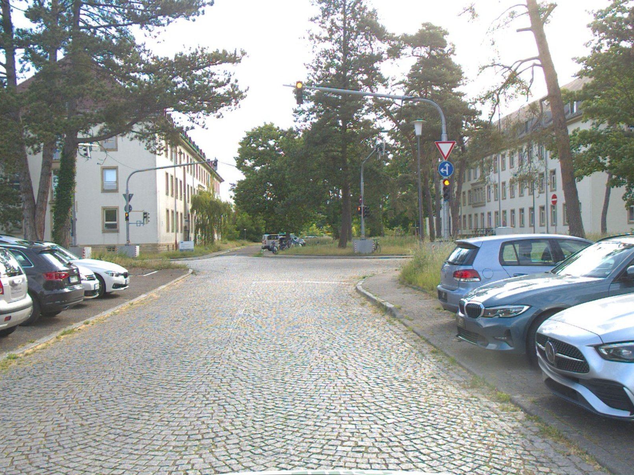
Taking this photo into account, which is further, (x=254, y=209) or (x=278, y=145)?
(x=278, y=145)

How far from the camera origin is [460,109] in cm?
4622

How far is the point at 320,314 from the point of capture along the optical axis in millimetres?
12946

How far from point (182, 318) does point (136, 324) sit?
100cm

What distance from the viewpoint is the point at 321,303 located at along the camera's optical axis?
14866 millimetres

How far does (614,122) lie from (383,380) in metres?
34.0

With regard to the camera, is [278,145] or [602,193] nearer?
[602,193]

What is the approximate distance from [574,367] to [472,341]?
281 cm

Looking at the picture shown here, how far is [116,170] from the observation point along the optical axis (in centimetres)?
5736

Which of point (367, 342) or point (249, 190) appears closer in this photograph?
point (367, 342)

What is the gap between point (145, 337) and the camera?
401 inches

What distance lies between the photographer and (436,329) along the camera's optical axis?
35.0 ft

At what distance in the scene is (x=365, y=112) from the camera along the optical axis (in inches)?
2135

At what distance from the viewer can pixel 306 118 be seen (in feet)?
180

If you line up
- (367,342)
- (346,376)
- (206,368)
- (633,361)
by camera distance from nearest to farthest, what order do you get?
1. (633,361)
2. (346,376)
3. (206,368)
4. (367,342)

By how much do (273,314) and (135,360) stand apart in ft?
16.0

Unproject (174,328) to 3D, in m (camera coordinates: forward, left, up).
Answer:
(11.24, 2.51, -1.53)

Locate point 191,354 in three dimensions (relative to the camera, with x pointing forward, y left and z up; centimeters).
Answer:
(857, 169, -150)

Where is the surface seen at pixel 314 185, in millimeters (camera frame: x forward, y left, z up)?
(56614, 263, 4382)

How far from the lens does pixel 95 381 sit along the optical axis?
7.05 meters

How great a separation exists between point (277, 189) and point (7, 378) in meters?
58.6

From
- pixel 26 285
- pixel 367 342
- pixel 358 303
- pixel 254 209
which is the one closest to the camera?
pixel 367 342

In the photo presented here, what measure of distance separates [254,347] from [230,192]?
6045 cm
